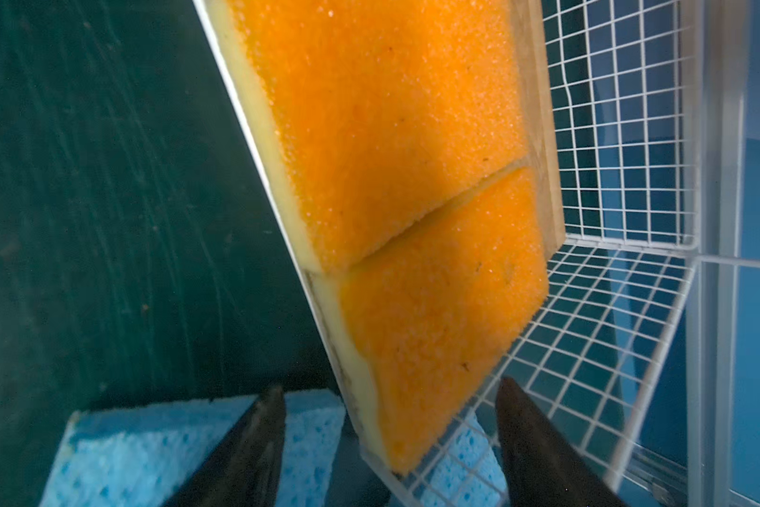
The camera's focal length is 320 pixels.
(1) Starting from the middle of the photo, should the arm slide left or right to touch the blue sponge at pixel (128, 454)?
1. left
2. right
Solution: 1. left
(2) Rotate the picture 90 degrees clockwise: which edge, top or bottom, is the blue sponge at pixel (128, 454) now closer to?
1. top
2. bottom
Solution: 1. top
